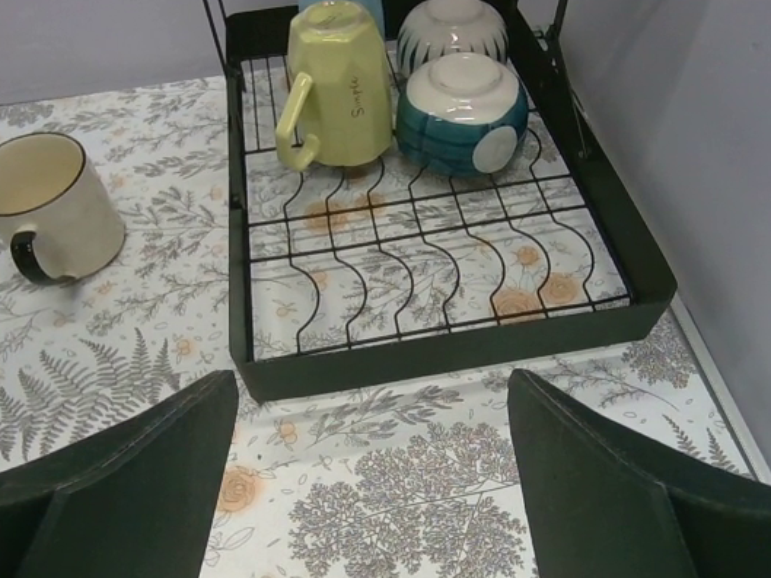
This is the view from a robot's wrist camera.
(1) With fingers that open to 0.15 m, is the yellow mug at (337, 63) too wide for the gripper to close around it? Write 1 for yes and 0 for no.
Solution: 0
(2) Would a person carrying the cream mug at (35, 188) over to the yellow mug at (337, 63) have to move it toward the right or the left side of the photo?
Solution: Right
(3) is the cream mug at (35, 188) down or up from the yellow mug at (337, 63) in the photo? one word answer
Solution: Down
